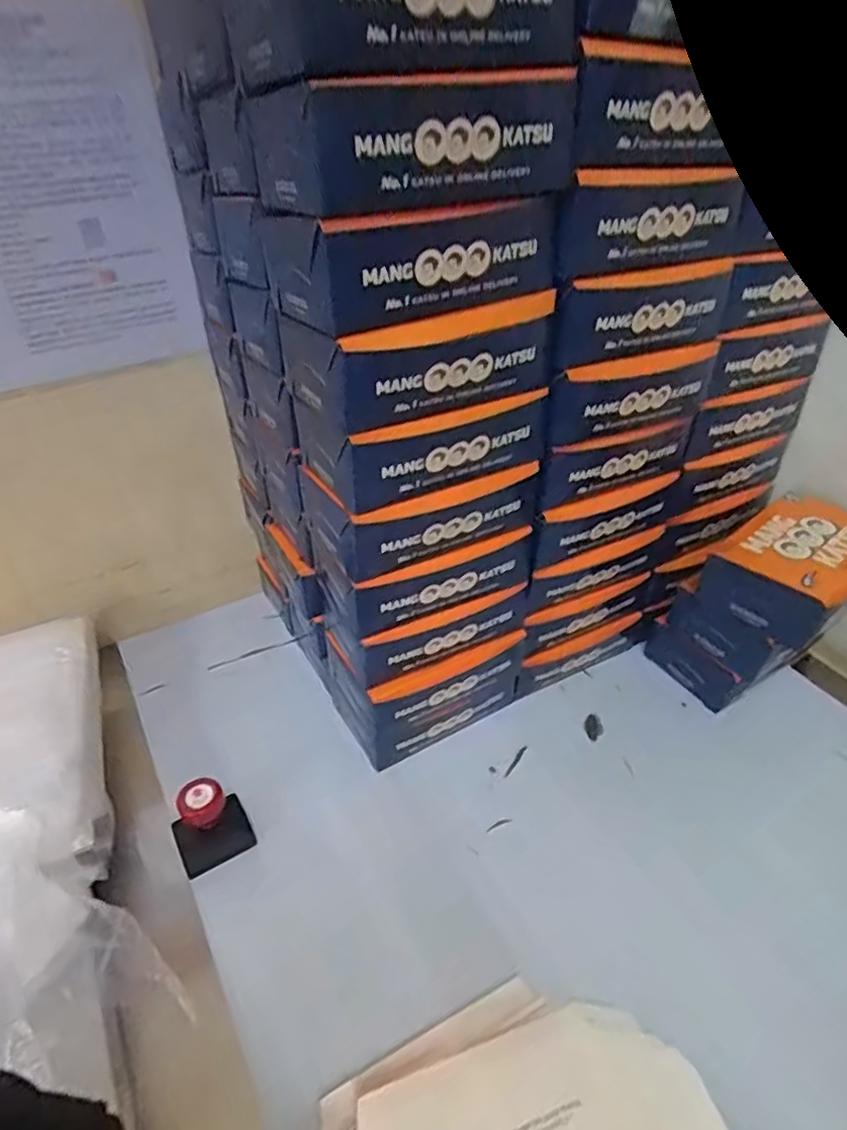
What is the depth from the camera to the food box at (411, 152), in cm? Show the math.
Opposite edges: (253, 154), (573, 134)
Actual span parallel to the image plane ≈ 20.3 cm
Span in the image = √((573 − 253)² + (154 − 134)²) = 321 px
Focal length ≈ 660 px
Depth = focal length × actual span ÷ span in the image = 660 × 20.3 ÷ 321 = 41.7 cm
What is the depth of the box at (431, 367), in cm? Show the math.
Opposite edges: (286, 379), (549, 360)
Actual span parallel to the image plane ≈ 19.8 cm
Span in the image = √((549 − 286)² + (379 − 360)²) = 264 px
Depth = focal length × actual span ÷ span in the image = 660 × 19.8 ÷ 264 = 49.5 cm
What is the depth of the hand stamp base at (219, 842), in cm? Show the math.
Opposite edges: (178, 852), (248, 818)
Actual span parallel to the image plane ≈ 7.3 cm
Span in the image = √((248 − 178)² + (852 − 818)²) = 78 px
Depth = focal length × actual span ÷ span in the image = 660 × 7.3 ÷ 78 = 61.8 cm
